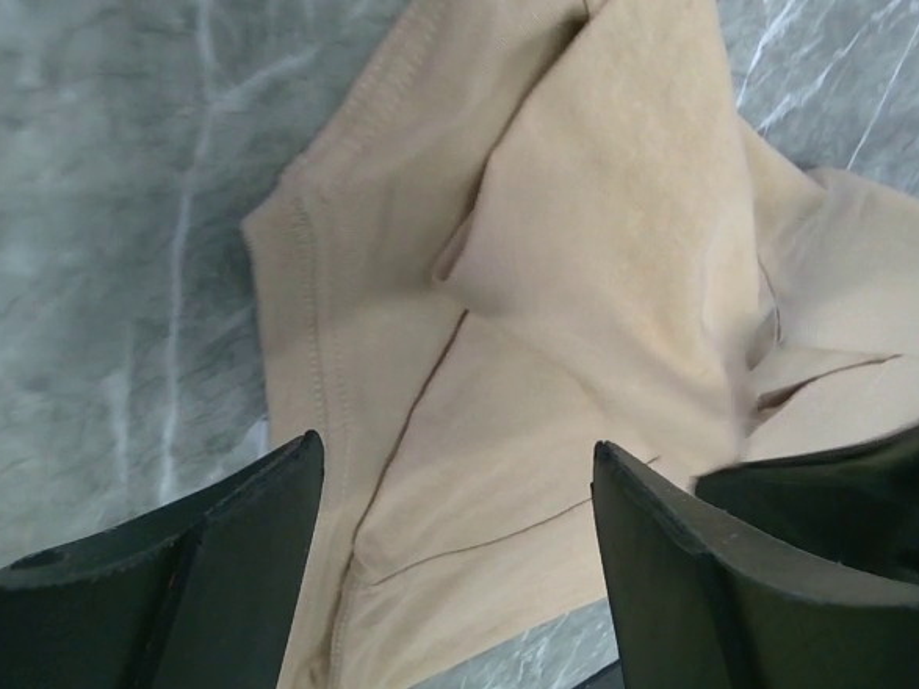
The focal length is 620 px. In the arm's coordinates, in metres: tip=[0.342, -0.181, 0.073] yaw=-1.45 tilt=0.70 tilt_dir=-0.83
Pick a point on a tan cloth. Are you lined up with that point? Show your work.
Tan cloth: at (536, 251)
Going straight down, the gripper lands at: (355, 360)
Offset right in the picture ≈ 0.060 m
Offset up in the picture ≈ 0.029 m
Picture right, in the arm's axes = (cos(yaw), sin(yaw)) = (cos(-1.45), sin(-1.45)) = (0.121, -0.993)
Picture up, in the arm's axes = (-sin(yaw), cos(yaw)) = (0.993, 0.121)
Move = offset right × picture right + offset up × picture up = 0.060 × (0.121, -0.993) + 0.029 × (0.993, 0.121) = (0.036, -0.056) m
New position = tip + move = (0.342, -0.181) + (0.036, -0.056) = (0.378, -0.237) m
Distance to move = √(0.036² + (-0.056)²) = 0.067 m
Lined up (within 0.02 m)? 0.067 ≥ 0.02, so no
